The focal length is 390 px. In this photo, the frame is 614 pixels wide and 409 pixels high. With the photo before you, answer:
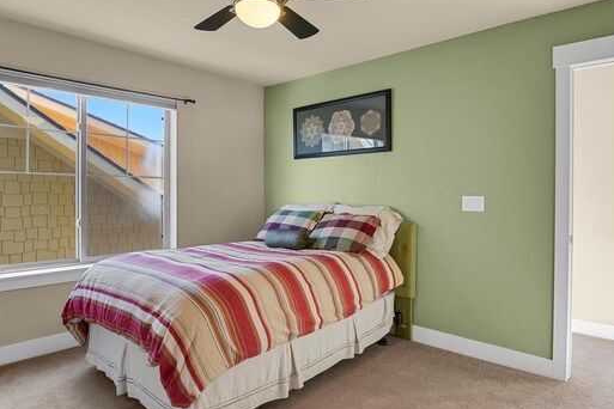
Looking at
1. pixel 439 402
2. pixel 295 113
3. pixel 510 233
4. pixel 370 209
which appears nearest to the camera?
pixel 439 402

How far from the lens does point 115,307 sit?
2.22 metres

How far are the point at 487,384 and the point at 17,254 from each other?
3.49 metres

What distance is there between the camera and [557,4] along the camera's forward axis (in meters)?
2.40

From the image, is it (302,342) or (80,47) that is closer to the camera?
(302,342)

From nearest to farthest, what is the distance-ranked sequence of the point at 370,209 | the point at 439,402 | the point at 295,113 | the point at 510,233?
the point at 439,402
the point at 510,233
the point at 370,209
the point at 295,113

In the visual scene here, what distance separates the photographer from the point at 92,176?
3.38 m

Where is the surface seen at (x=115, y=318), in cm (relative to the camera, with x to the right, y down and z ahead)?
(-104, 62, 219)

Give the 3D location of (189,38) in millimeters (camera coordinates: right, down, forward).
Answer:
(-925, -1317, 3080)

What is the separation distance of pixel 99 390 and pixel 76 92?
2.23m

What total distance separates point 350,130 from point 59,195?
2551 millimetres

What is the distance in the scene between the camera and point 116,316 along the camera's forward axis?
2.19 metres

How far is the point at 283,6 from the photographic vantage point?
1.90m

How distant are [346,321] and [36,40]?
3087 mm

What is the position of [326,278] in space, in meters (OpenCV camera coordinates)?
(0.13, 0.48, 2.55)

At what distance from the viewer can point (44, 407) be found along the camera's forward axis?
7.61 ft

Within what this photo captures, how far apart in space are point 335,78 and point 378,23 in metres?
1.12

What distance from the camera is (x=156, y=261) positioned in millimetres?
2565

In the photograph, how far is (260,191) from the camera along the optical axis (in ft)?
15.0

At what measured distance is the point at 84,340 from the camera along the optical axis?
2730 mm

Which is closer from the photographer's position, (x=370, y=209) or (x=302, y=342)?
(x=302, y=342)

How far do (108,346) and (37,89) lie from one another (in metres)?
2.05

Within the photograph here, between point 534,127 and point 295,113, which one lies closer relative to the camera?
point 534,127
